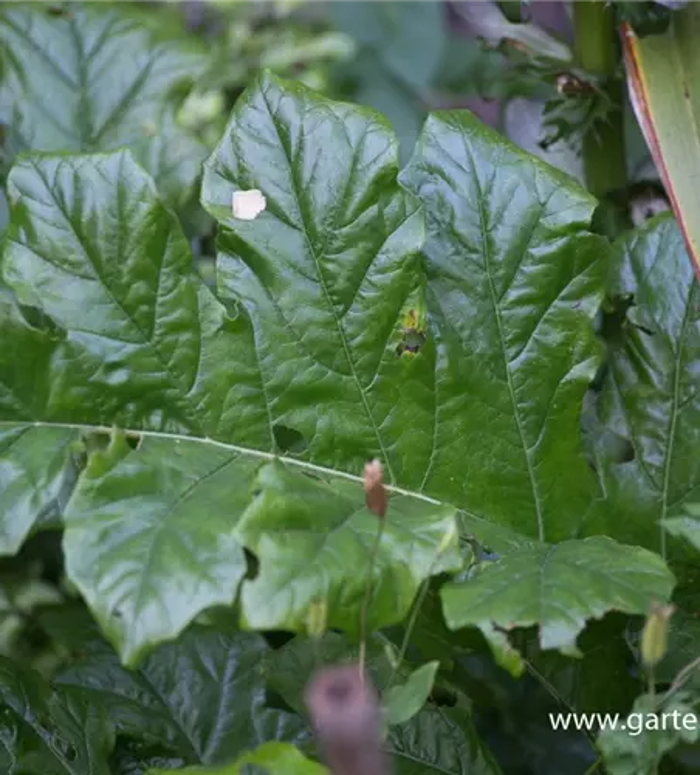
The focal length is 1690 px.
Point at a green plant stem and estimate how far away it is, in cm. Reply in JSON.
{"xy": [369, 597], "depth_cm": 58.4}
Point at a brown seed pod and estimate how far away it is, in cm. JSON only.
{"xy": [375, 489], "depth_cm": 55.3}
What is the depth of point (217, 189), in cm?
66.3
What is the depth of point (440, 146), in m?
0.68
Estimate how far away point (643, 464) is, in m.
0.70
